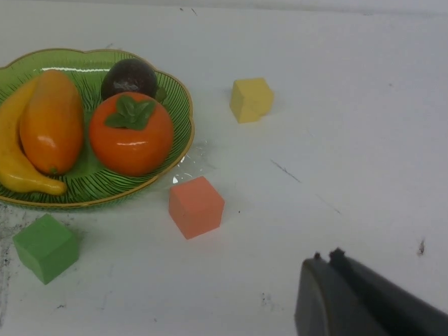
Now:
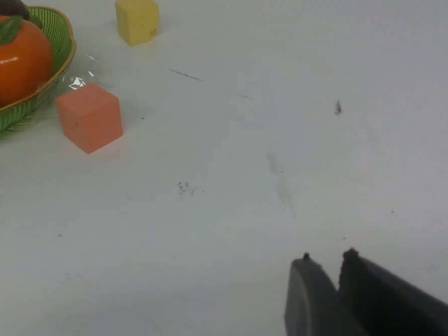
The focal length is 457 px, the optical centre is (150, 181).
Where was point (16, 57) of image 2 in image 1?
[144, 142]
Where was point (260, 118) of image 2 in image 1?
[346, 240]
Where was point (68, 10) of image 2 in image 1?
[186, 63]
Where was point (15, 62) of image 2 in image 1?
[142, 146]
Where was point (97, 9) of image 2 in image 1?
[213, 68]
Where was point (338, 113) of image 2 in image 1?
[420, 254]
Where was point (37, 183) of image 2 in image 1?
[142, 260]
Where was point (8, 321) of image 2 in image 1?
out of view
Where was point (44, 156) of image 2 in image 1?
[149, 232]
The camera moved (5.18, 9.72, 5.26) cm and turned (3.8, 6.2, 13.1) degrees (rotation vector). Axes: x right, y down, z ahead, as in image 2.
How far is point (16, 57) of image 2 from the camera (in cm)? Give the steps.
In image 1: (144, 142)
Lens distortion: small
With the camera's turn undone = (144, 142) rotated by (-3.8, -6.2, -13.1) degrees = (89, 180)
Parallax in y = 180 - 57 = 123 px
Pixels from centre = 180 - 181 = -1 px
Depth = (focal length * move down - pixels from centre * move ahead) / parallax = (457 * 9.72 - (-1) * 5.26) / 123 = (4442.04 - (-5.26)) / 123 = 4447.3 / 123 = 36.2 cm
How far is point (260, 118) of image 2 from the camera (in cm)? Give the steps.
In image 1: (346, 240)
Lens distortion: small
With the camera's turn undone = (346, 240) rotated by (-3.8, -6.2, -13.1) degrees = (303, 229)
Parallax in y = 229 - 118 = 111 px
Pixels from centre = 229 - 181 = 48 px
Depth = (focal length * move down - pixels from centre * move ahead) / parallax = (457 * 9.72 - 48 * 5.26) / 111 = (4442.04 - 252.48) / 111 = 4189.56 / 111 = 37.7 cm
